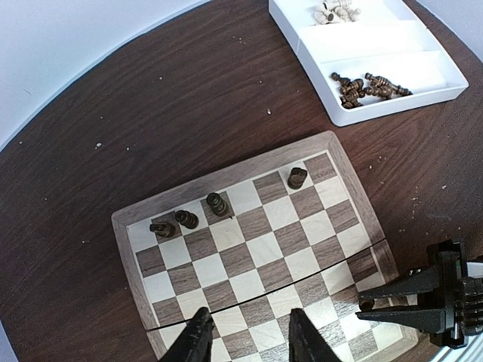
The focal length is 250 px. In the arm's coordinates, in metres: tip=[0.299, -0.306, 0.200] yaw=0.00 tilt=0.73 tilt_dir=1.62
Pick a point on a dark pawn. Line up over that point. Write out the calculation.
Dark pawn: at (185, 218)
Where the gripper would land: (257, 287)
Offset right in the picture ≈ -0.068 m
Offset up in the picture ≈ 0.065 m
Picture right, in the arm's axes = (cos(yaw), sin(yaw)) = (cos(0.00), sin(0.00)) = (1.000, 0.000)
Picture up, in the arm's axes = (-sin(yaw), cos(yaw)) = (0.000, 1.000)
Move = offset right · picture right + offset up · picture up = -0.068 · (1.000, 0.000) + 0.065 · (0.000, 1.000) = (-0.068, 0.065) m
New position = tip + move = (0.299, -0.306) + (-0.068, 0.065) = (0.231, -0.241) m
Distance to move = √((-0.068)² + 0.065²) = 0.094 m
Lined up before the move (within 0.02 m)? 0.094 ≥ 0.02, so no
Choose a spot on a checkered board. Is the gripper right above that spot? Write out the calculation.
Checkered board: at (250, 332)
Where the gripper would land: (257, 287)
Offset right in the picture ≈ -0.007 m
Offset up in the picture ≈ -0.050 m
Picture right, in the arm's axes = (cos(yaw), sin(yaw)) = (cos(0.00), sin(0.00)) = (1.000, 0.000)
Picture up, in the arm's axes = (-sin(yaw), cos(yaw)) = (0.000, 1.000)
Move = offset right · picture right + offset up · picture up = -0.007 · (1.000, 0.000) + (-0.050) · (0.000, 1.000) = (-0.007, -0.050) m
New position = tip + move = (0.299, -0.306) + (-0.007, -0.050) = (0.292, -0.356) m
Distance to move = √((-0.007)² + (-0.050)²) = 0.050 m
Lined up (within 0.02 m)? 0.050 ≥ 0.02, so no
